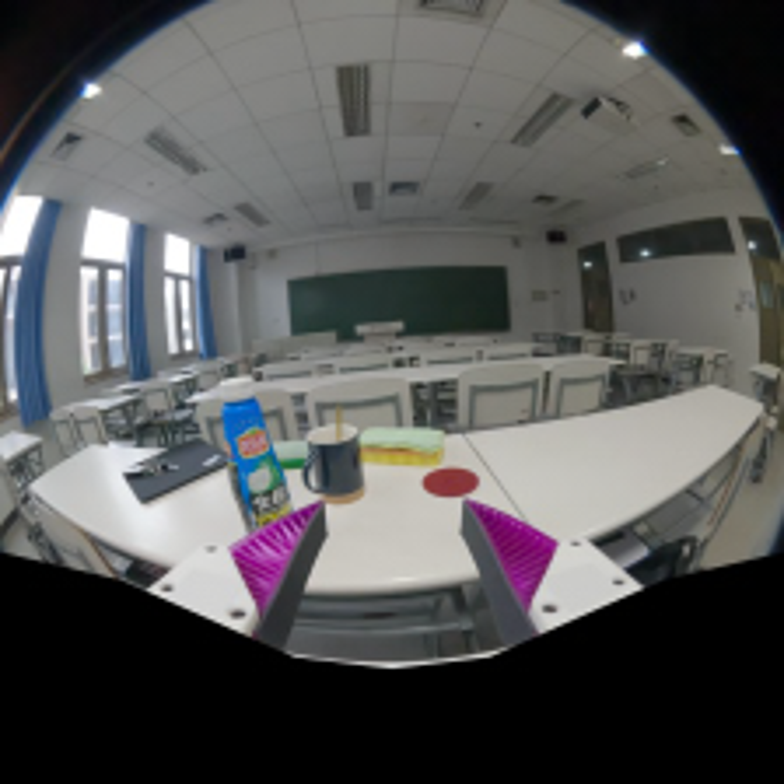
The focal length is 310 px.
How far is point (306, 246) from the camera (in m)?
5.691
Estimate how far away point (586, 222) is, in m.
4.890
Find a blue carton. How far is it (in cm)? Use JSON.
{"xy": [250, 453], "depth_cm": 27.1}
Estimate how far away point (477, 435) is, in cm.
61.8
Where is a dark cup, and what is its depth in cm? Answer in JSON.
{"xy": [337, 460], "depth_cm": 39.4}
